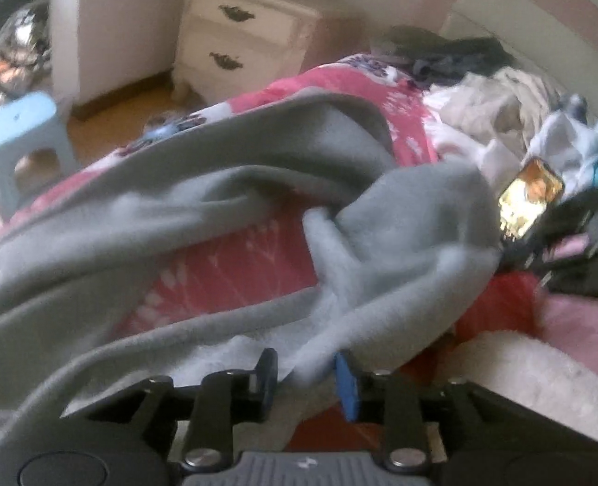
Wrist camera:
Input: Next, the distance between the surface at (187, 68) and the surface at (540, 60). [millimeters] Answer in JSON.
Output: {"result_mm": 1242}
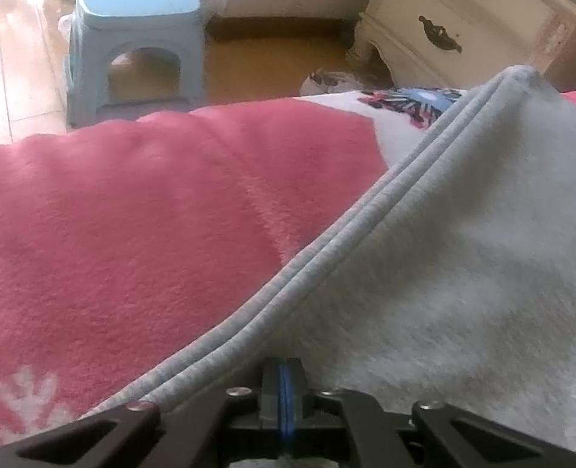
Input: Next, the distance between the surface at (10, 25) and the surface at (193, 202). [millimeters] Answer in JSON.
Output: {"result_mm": 1358}
